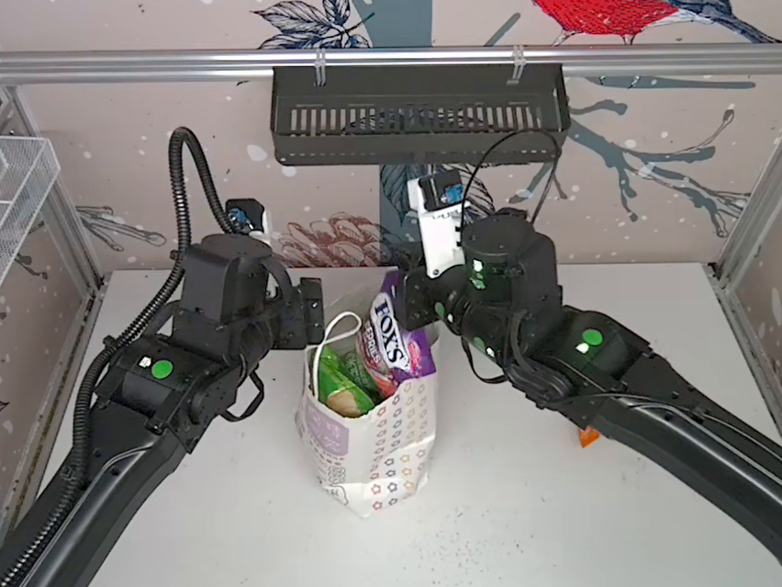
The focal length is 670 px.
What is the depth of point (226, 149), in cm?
108.0
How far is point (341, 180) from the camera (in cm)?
112.3
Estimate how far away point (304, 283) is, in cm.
65.9
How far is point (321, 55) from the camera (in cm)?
91.7
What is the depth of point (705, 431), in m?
0.47
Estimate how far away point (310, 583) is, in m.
0.88
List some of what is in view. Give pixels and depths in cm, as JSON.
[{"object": "black hanging wire basket", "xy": [318, 120], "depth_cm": 95.0}, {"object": "horizontal aluminium frame bar", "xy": [280, 63], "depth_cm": 95.2}]
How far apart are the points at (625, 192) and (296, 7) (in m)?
0.62
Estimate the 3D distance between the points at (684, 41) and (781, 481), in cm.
73.0
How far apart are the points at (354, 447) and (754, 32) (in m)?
0.80
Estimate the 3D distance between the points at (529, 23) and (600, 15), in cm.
9.9
